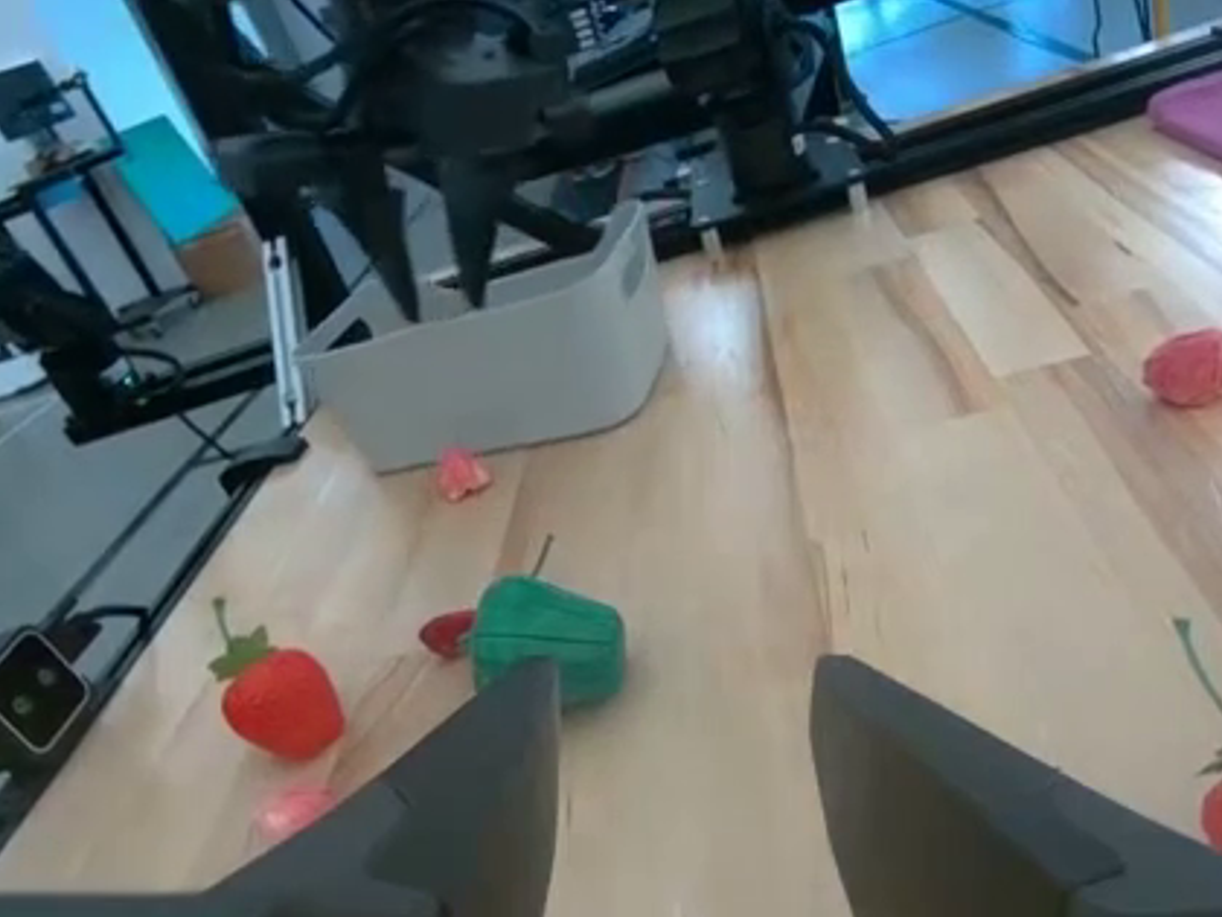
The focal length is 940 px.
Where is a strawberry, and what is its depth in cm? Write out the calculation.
Location: (283, 711)
Opposite edges: (216, 658), (339, 737)
Size in the image = √((339 − 216)² + (737 − 658)²) = 146 px
Real size ≈ 5.9 cm
Distance from the camera = focal length × real size ÷ size in the image = 940 × 5.9 ÷ 146 = 38.0 cm
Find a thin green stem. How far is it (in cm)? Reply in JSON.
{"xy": [1182, 624], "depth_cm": 26.4}
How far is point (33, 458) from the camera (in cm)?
399.9
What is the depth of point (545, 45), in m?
0.405
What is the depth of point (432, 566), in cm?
44.8
